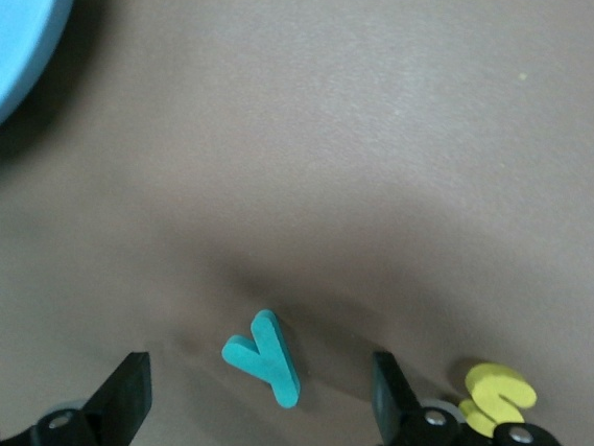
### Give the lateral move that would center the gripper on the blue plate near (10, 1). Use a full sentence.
Relative to the jaws, the side-to-side position of the blue plate near (10, 1) is 8.9 cm to the left.

